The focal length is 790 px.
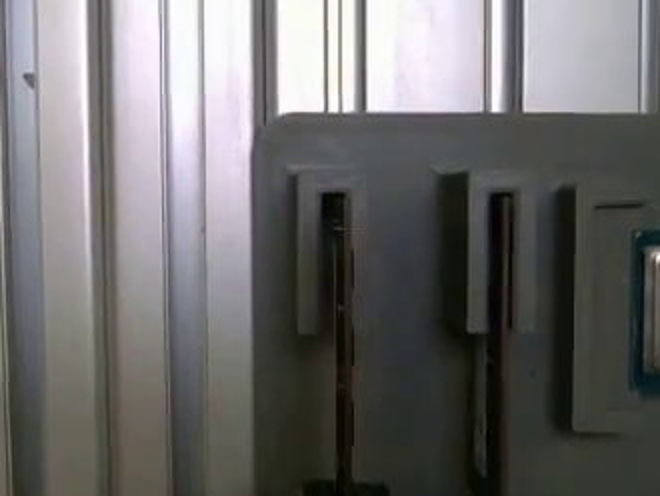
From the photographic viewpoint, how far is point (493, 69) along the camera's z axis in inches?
7.76

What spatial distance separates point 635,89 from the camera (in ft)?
0.657

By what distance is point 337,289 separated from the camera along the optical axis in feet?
0.579

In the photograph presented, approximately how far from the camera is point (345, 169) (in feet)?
0.594

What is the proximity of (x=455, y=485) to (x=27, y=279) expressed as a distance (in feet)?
0.378

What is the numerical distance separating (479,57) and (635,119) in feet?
0.131

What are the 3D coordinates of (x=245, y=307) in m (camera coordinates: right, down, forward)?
(-0.021, 0.014, 0.192)

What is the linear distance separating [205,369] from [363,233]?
0.052 meters

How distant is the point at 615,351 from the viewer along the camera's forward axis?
184 mm

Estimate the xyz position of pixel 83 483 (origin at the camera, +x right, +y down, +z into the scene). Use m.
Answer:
(-0.061, 0.058, 0.191)

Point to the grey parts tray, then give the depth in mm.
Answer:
[447, 493], 192 mm

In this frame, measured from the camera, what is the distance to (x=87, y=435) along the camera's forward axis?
19.0 cm

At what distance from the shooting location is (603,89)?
19.9 centimetres

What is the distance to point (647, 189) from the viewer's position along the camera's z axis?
18.9 centimetres

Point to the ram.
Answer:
(341, 315)

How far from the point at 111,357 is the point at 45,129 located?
57 mm
